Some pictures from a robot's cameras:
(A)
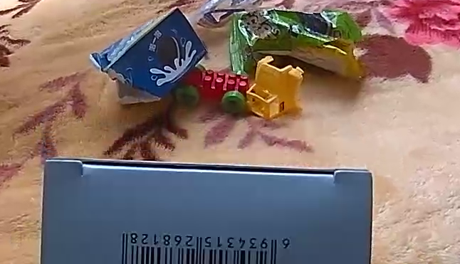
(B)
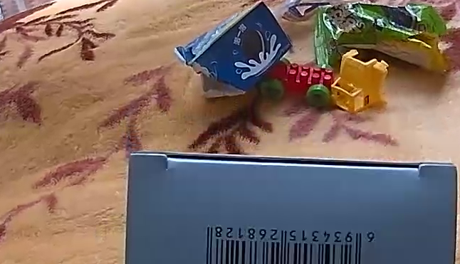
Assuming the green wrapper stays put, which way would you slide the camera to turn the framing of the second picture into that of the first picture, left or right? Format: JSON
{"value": "right"}
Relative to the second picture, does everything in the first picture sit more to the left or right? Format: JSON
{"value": "left"}
